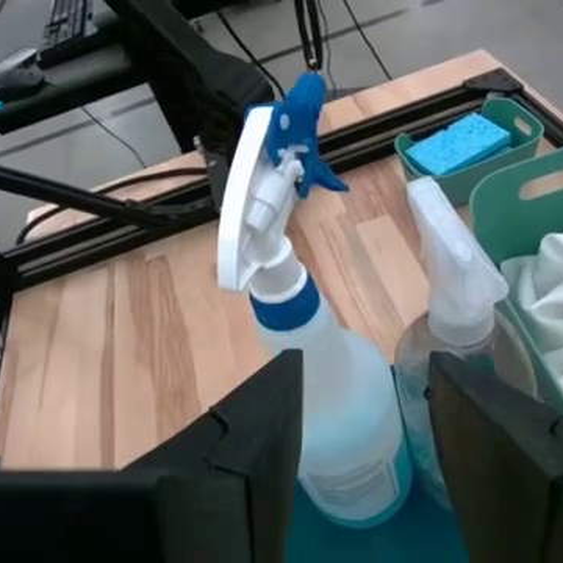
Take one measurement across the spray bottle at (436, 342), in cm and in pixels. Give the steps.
Real size ≈ 6.6 cm
Edges: (396, 351), (511, 326)
Size in the image = sqrt((511 - 396)^2 + (351 - 326)^2) = 118 px
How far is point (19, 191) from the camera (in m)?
0.58
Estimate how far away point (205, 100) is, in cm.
57.6
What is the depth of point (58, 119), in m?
2.89
